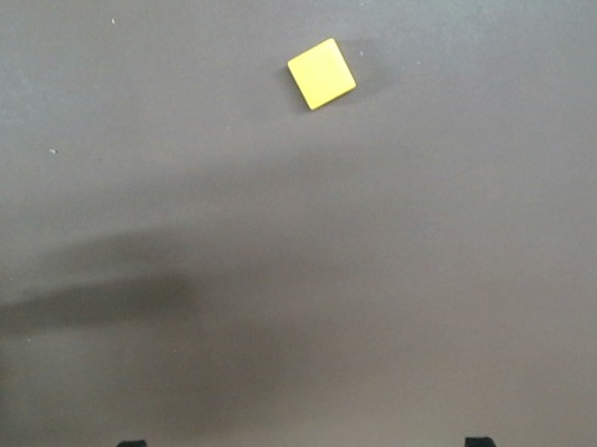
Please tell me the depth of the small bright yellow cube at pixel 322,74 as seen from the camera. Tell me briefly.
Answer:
51.2 cm or so.
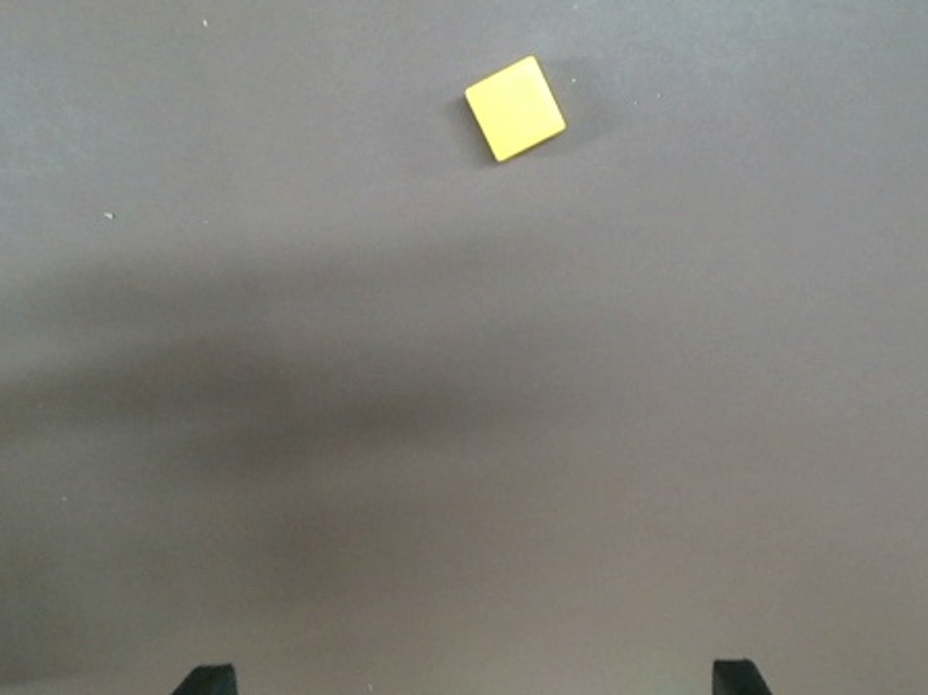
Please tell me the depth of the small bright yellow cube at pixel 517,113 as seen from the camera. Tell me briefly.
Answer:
51.8 cm or so.
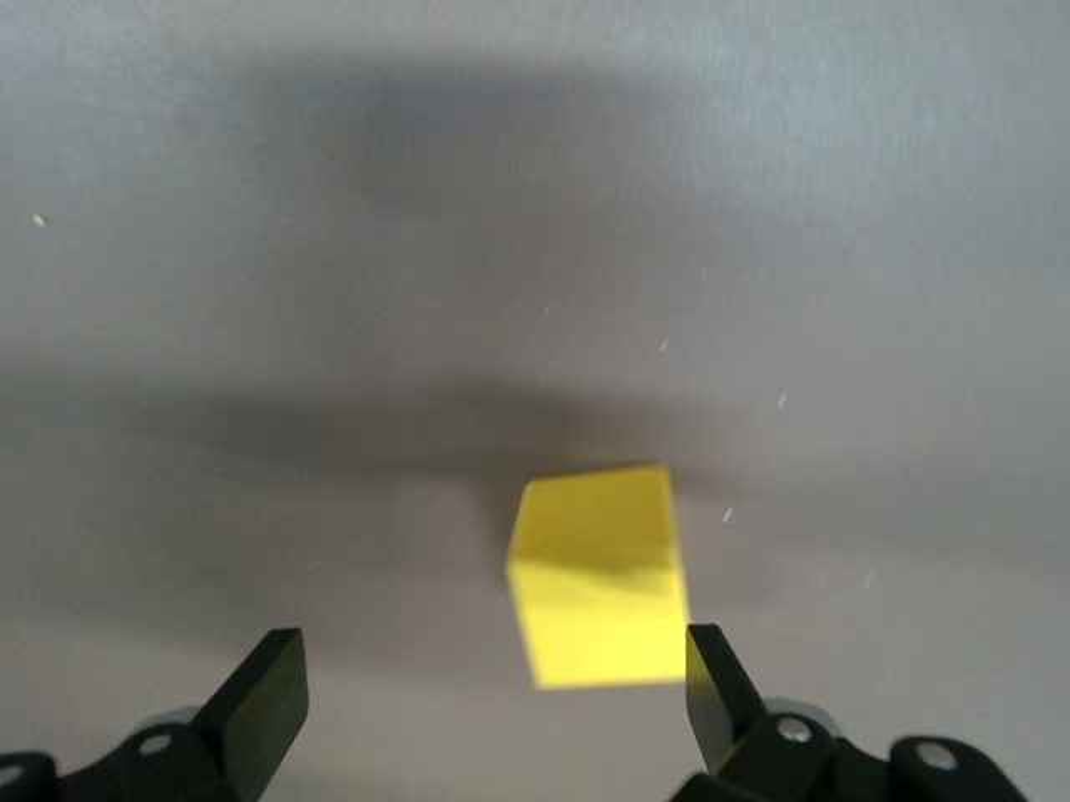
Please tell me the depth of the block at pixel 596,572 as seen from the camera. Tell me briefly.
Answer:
19.1 cm or so.
